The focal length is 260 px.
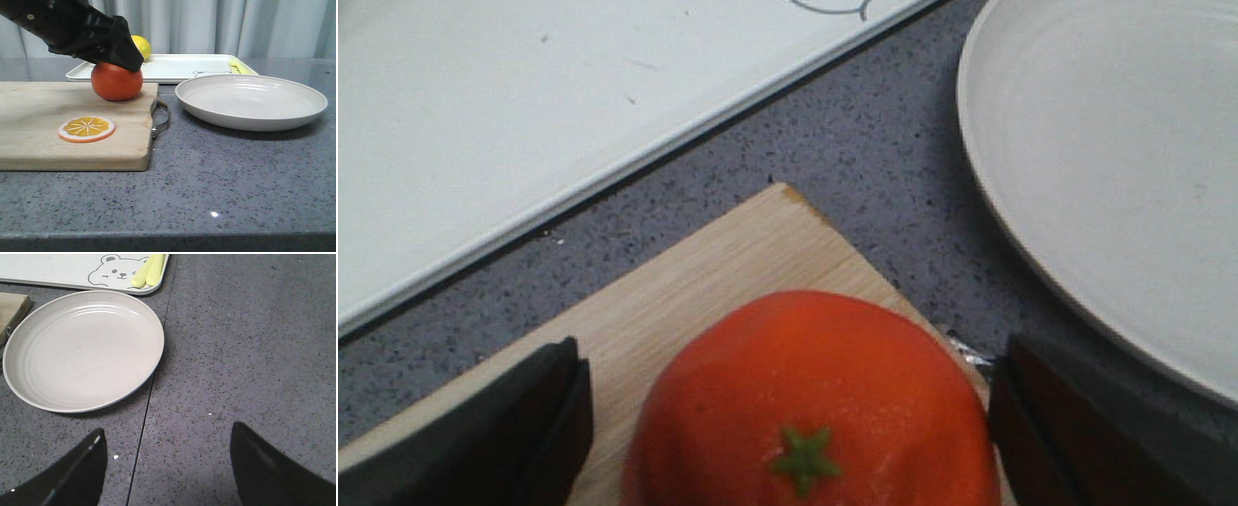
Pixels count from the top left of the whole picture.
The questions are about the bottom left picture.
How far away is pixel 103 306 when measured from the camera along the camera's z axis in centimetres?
39.1

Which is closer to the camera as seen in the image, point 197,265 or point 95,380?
point 95,380

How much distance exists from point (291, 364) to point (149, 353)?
0.18 meters

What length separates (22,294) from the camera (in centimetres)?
40.1

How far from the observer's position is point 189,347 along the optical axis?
1.155ft

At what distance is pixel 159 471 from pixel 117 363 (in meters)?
0.15

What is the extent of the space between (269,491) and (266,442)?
0.02m

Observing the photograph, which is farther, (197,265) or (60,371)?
(197,265)

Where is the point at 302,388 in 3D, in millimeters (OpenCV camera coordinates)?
(162, 17, 311)

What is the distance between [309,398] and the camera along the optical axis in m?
0.30

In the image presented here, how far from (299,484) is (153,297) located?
38.3cm

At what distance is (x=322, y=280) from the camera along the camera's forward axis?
429 millimetres

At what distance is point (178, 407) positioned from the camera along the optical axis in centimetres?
29.9

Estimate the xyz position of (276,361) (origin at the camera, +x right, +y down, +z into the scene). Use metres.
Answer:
(0.143, -0.017, 0.336)

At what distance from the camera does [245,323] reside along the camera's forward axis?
37.6 cm

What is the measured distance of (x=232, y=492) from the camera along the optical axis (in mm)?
247

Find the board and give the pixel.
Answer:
(58, 270)

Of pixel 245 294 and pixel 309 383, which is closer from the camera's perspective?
pixel 309 383
